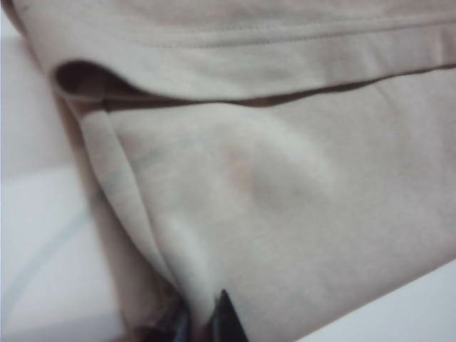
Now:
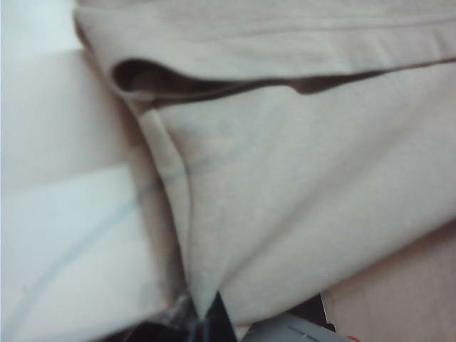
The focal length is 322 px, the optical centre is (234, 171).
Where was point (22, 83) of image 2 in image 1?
out of view
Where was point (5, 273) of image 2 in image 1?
out of view
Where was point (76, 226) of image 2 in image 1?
out of view
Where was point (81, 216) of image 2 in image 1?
out of view
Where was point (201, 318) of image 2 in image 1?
on the gripper
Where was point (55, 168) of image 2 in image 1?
out of view
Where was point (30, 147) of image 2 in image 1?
out of view
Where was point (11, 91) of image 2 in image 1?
out of view
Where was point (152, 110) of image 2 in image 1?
moved
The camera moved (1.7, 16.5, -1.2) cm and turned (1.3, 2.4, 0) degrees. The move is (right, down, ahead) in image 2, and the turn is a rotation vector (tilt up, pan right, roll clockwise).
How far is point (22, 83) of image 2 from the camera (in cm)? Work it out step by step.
In image 1: out of view, so can't triangulate
Depth by eye ≈ 11.4 cm
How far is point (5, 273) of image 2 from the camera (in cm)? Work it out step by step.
In image 1: out of view, so can't triangulate
Depth by eye ≈ 10.9 cm
